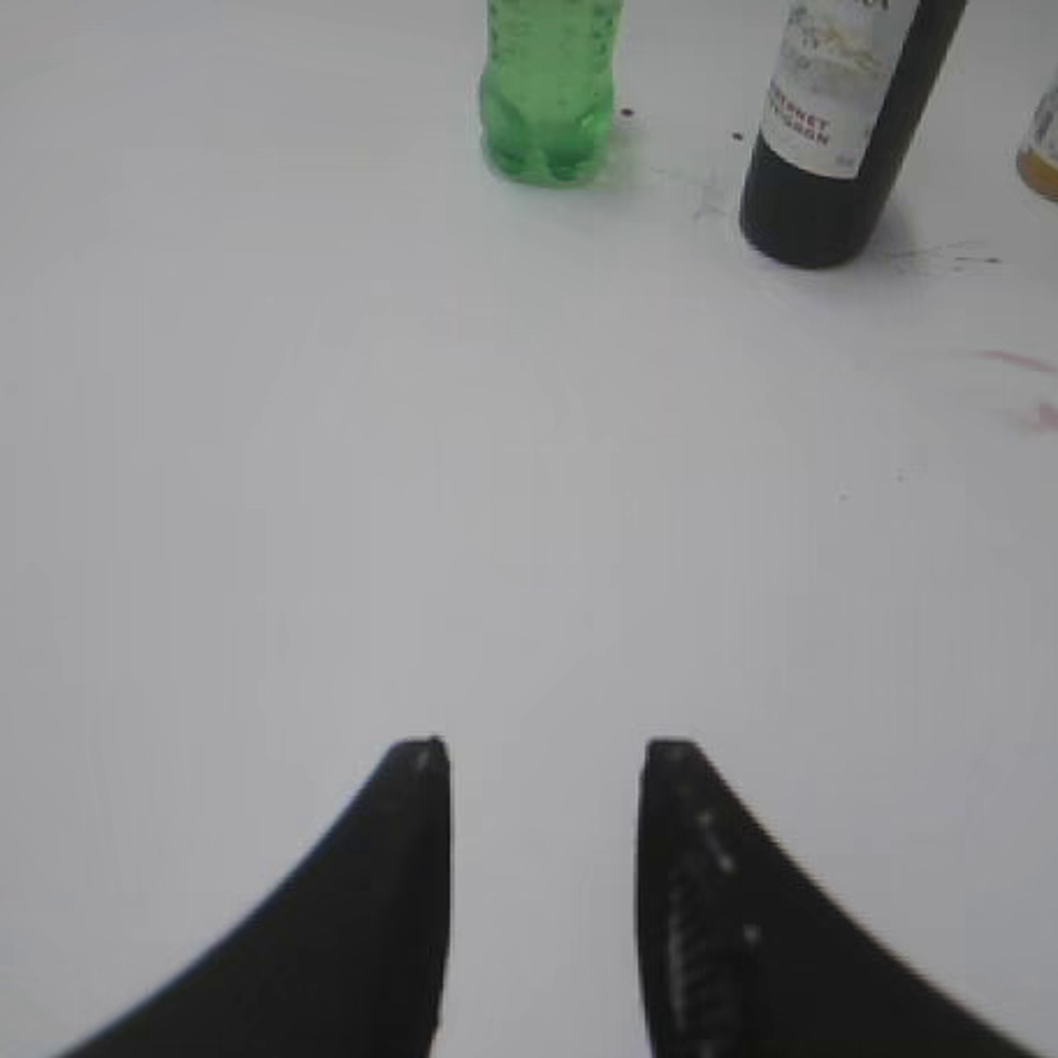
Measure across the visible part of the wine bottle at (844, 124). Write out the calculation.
Real size ~ 5.7 cm
Edges: (767, 105), (911, 141)
Apparent size = sqrt((911 - 767)**2 + (141 - 105)**2) = 148 px
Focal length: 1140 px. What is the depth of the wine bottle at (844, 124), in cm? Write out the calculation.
Distance from the camera = focal length * real size / apparent size = 1140 * 5.7 / 148 = 43.9 cm
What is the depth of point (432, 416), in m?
0.419
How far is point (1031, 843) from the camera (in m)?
0.328
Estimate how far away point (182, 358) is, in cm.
43.0
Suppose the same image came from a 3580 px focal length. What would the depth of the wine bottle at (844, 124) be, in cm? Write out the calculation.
Distance from the camera = focal length * real size / apparent size = 3580 * 5.7 / 148 = 137.9 cm
